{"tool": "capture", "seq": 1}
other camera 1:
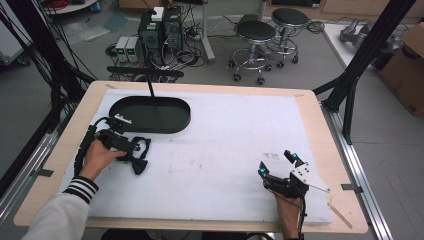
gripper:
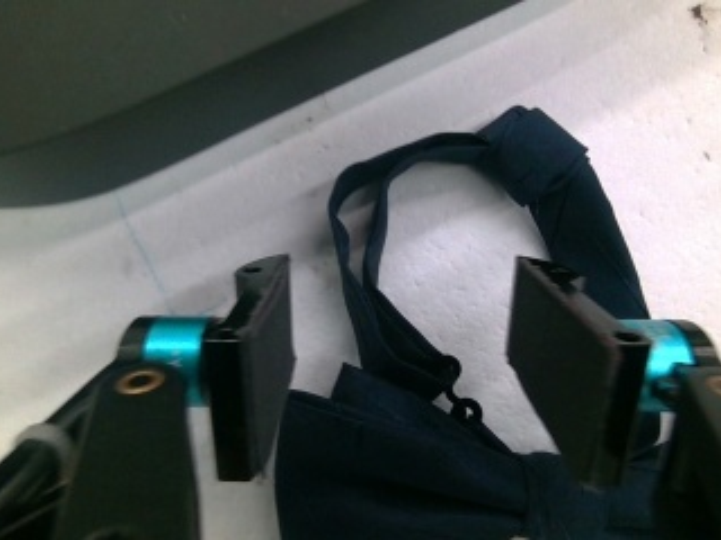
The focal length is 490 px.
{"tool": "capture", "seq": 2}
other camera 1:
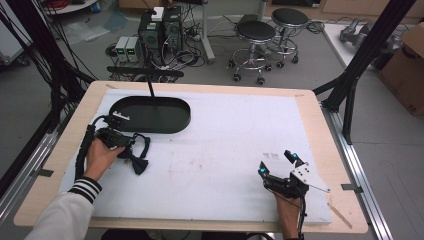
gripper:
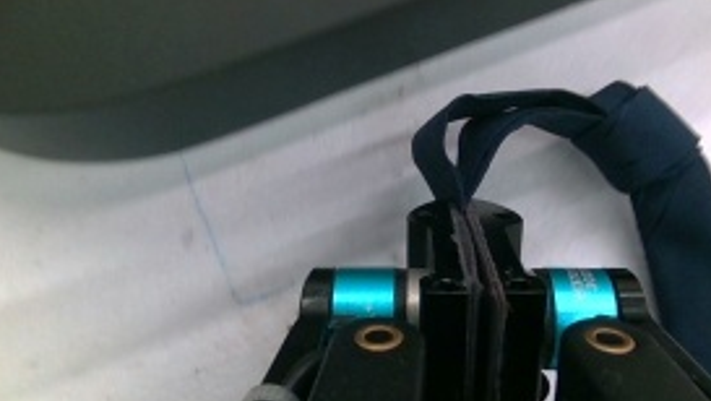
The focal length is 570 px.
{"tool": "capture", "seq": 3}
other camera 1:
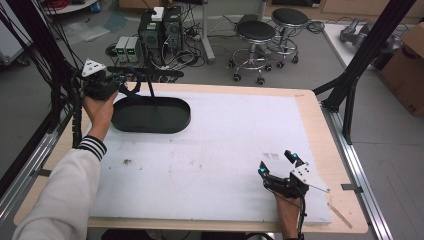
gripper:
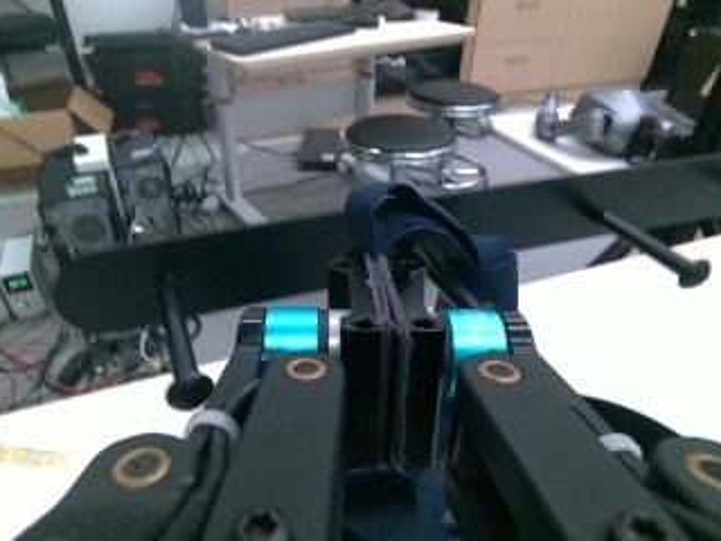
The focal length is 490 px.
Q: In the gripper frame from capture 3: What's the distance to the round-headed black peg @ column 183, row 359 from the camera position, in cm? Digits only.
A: 7.9
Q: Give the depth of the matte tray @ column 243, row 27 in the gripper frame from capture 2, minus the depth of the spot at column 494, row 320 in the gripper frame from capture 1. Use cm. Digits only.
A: 2.4
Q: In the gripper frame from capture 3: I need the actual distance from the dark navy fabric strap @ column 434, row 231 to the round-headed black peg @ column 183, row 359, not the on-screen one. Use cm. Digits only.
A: 6.4
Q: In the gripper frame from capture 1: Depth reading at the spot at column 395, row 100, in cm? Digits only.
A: 13.5
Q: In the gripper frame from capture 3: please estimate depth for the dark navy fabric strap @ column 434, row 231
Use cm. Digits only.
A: 11.6
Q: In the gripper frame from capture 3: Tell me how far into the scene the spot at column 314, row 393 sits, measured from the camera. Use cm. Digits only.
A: 6.7
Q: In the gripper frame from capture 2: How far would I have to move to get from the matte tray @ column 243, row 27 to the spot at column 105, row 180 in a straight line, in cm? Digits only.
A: 5.1
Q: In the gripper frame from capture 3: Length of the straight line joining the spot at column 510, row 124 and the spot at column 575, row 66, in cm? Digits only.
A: 84.4
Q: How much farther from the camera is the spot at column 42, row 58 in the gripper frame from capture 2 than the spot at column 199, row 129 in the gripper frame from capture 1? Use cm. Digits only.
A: 2.9
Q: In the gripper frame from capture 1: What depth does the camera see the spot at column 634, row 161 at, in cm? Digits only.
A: 13.4
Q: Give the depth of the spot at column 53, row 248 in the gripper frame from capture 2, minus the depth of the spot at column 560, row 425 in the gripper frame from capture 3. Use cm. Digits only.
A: 7.4
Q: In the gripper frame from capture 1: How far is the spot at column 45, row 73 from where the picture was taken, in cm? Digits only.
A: 13.3
